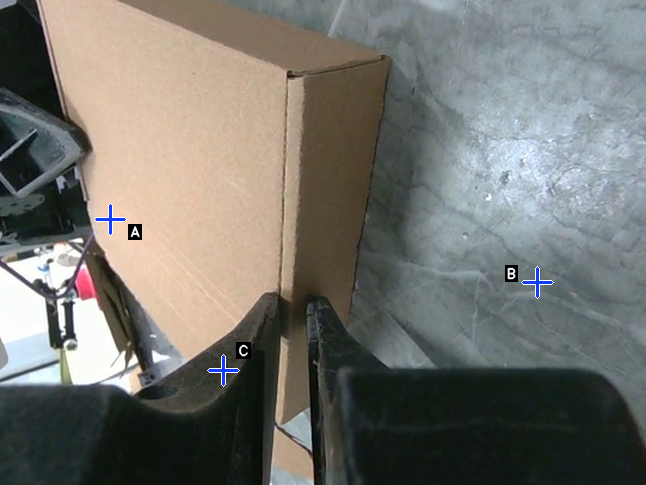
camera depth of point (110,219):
28.0 cm
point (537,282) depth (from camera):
9.9 cm
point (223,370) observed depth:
8.5 cm
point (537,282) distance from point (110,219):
25.2 cm
